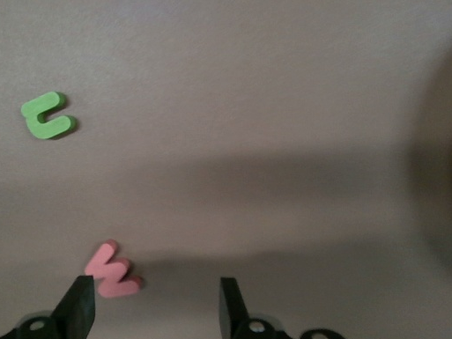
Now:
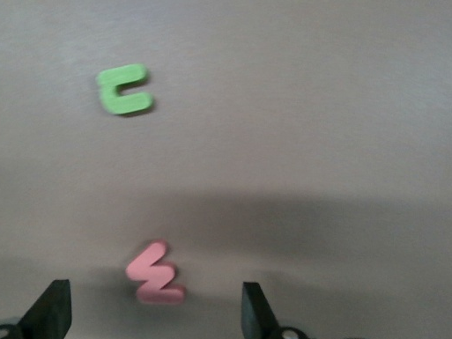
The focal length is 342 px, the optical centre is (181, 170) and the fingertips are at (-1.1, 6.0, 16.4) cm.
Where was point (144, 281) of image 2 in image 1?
[103, 278]
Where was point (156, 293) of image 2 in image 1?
[115, 287]
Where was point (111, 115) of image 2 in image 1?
[41, 140]
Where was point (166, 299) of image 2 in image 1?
[125, 290]
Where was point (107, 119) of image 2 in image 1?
[39, 144]
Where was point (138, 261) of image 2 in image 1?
[93, 262]
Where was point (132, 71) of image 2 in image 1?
[50, 99]
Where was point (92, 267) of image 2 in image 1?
[57, 272]
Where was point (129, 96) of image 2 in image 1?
[52, 121]
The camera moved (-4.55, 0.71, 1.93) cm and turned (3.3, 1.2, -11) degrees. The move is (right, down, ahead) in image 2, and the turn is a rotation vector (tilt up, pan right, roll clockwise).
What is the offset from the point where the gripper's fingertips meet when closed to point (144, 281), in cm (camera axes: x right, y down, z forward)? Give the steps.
Same point in image 1: (103, 278)
Lens distortion: small
With the camera's turn undone = (103, 278) rotated by (-3.3, -1.2, 11) degrees = (72, 283)
Shift in x = 72 - 144 = -72 px
Pixels from centre = 72 - 181 = -109 px
Depth = (focal length * move right - pixels from centre * move ahead) / shift = (342 * (-4.55) - (-109) * 1.93) / (-72) = (-1556.1 - (-210.37)) / (-72) = -1345.73 / (-72) = 18.7 cm
Right of the camera = (x - centre x) * depth / focal length = (144 - 181) * 18.7 / 342 = -2.0 cm
Down from the camera = (y - centre y) * depth / focal length = (281 - 170) * 18.7 / 342 = 6.1 cm
From the fingertips = (right, down, depth) - fingertips = (-2.0, 6.1, 18.7) - (-1.1, 6.0, 16.4) = (-0.9, 0.1, 2.3) cm
Between the fingers? no
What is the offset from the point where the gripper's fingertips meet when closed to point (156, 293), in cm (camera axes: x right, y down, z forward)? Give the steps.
Same point in image 1: (115, 287)
Lens distortion: small
With the camera's turn undone = (115, 287) rotated by (-3.3, -1.2, 11) degrees = (83, 294)
Shift in x = 83 - 156 = -73 px
Pixels from centre = 83 - 181 = -98 px
Depth = (focal length * move right - pixels from centre * move ahead) / shift = (342 * (-4.55) - (-98) * 1.93) / (-73) = (-1556.1 - (-189.14)) / (-73) = -1366.96 / (-73) = 18.7 cm
Right of the camera = (x - centre x) * depth / focal length = (156 - 181) * 18.7 / 342 = -1.4 cm
Down from the camera = (y - centre y) * depth / focal length = (293 - 170) * 18.7 / 342 = 6.7 cm
From the fingertips = (right, down, depth) - fingertips = (-1.4, 6.7, 18.7) - (-1.1, 6.0, 16.4) = (-0.3, 0.7, 2.3) cm
Between the fingers? no
